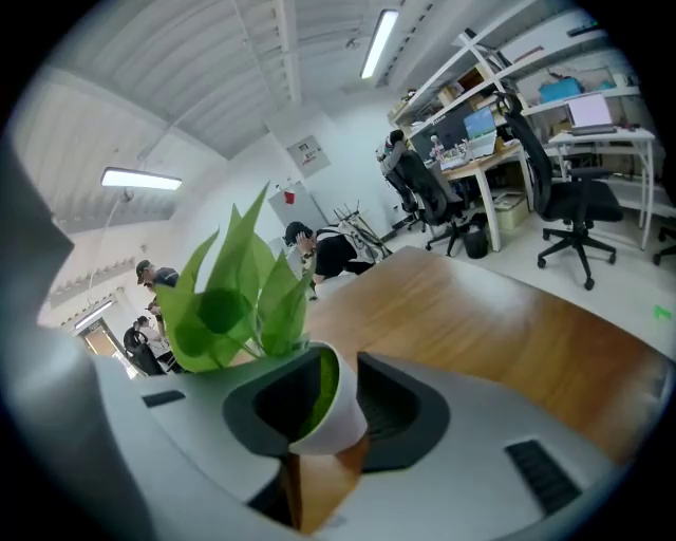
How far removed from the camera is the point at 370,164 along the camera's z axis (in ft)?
7.95

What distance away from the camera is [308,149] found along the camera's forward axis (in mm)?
2195

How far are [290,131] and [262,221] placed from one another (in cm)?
160.0

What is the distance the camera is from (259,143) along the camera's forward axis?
2.20m

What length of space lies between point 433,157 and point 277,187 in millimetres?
2140

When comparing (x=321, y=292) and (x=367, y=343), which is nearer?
(x=367, y=343)

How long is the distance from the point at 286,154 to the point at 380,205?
5.855ft

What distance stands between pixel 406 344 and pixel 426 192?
5.006 ft

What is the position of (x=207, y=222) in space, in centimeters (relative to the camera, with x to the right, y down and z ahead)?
(-240.2, -86.8, 241.0)

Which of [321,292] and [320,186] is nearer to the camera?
[321,292]

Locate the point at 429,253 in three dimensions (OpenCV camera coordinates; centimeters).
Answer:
(20.4, -3.6, 32.7)

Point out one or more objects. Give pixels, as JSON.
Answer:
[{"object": "small white pot", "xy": [336, 410]}]

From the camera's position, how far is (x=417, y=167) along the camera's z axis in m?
1.12

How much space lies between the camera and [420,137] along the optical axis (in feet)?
7.10

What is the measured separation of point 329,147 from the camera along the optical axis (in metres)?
2.24

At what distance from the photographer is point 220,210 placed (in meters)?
2.40

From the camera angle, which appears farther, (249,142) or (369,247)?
(249,142)

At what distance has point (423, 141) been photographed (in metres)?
2.18
